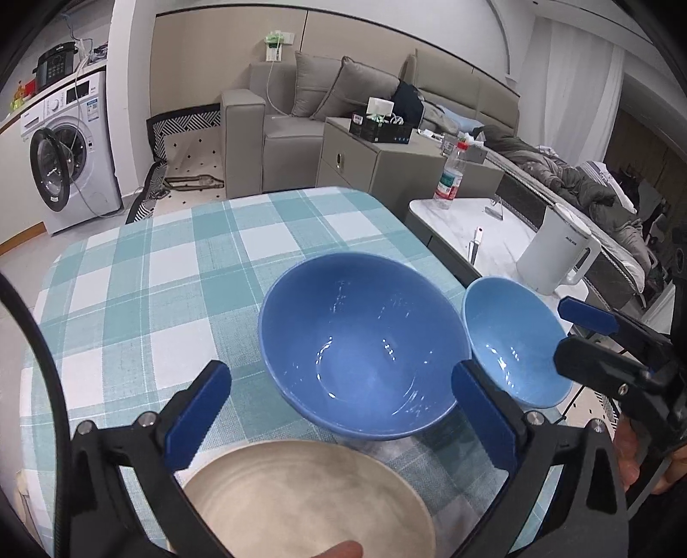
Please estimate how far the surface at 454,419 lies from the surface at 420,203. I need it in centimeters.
67.3 centimeters

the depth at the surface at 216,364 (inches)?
3.8 inches

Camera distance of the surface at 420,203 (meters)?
0.766 meters

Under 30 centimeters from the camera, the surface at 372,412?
yes

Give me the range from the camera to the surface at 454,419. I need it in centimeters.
23.6 centimeters

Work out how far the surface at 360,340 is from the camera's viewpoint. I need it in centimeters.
26.3 centimeters

